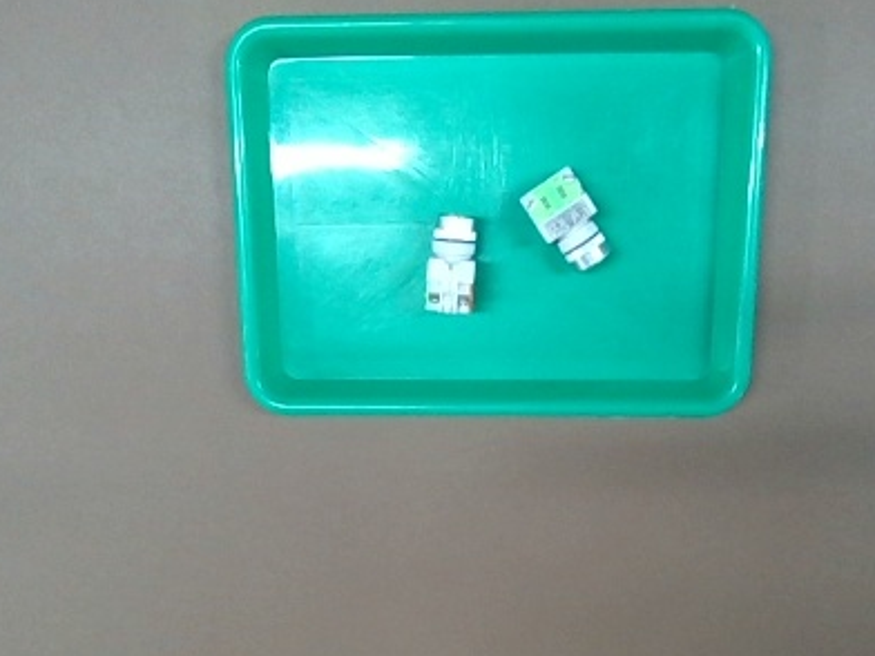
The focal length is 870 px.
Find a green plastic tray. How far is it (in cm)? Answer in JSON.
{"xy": [376, 126], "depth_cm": 56.7}
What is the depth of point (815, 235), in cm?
57.2
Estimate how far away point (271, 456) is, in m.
0.623
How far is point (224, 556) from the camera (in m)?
0.642
